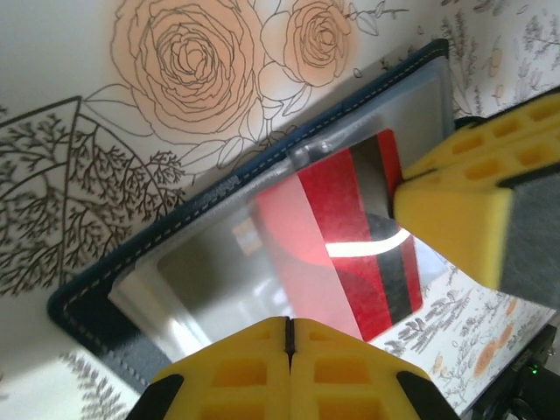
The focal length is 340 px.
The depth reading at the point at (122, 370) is 0.10 metres.
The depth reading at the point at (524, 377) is 0.38 metres.
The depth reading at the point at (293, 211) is 0.11 metres.
